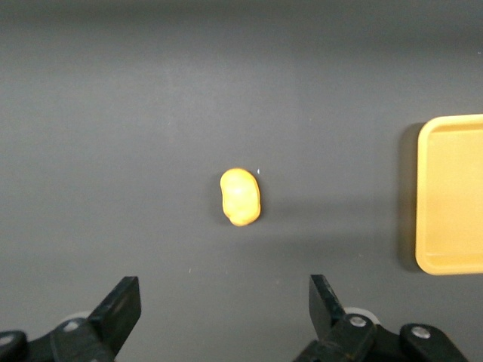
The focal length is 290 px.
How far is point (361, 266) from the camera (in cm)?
52.4
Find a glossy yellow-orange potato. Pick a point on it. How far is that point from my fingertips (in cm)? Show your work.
Where the fingertips would meet: at (225, 294), depth: about 16.4 cm
Glossy yellow-orange potato: at (240, 192), depth: about 46.1 cm
Ahead = object depth - fingertip depth = 46.1 - 16.4 = 29.7 cm
Right of the fingertips: about 0.5 cm
Down from the fingertips: about -4.9 cm
Straight-line distance = sqrt(ahead^2 + right^2 + down^2) = sqrt(29.7^2 + 0.5^2 + (-4.9)^2) = 30.1 cm
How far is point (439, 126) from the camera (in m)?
0.465
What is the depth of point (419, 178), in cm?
47.1
